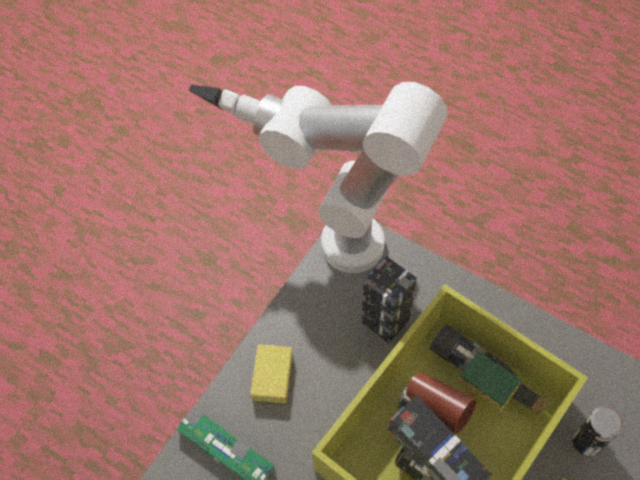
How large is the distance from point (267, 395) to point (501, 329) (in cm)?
44.7

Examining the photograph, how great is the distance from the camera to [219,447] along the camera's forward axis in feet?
4.668

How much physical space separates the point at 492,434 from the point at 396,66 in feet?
5.175

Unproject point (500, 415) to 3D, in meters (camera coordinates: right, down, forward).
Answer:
(0.337, 0.327, 1.472)

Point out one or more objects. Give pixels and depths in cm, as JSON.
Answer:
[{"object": "can", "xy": [597, 431], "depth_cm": 132.4}, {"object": "box", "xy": [224, 447], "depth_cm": 142.3}]

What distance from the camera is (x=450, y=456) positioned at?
1.273 meters

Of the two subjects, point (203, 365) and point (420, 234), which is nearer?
point (203, 365)

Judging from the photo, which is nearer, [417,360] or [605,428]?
[605,428]

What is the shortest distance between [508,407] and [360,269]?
1.298 ft

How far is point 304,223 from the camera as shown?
94.71 inches

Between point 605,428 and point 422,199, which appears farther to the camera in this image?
point 422,199

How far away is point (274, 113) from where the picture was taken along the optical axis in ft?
4.535

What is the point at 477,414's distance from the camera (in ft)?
4.836

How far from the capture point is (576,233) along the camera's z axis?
236.3 centimetres

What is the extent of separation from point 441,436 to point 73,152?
5.677ft

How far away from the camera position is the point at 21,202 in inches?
97.29

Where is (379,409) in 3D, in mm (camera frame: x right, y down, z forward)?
(112, 319, 1484)

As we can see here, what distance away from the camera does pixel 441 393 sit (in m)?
1.350
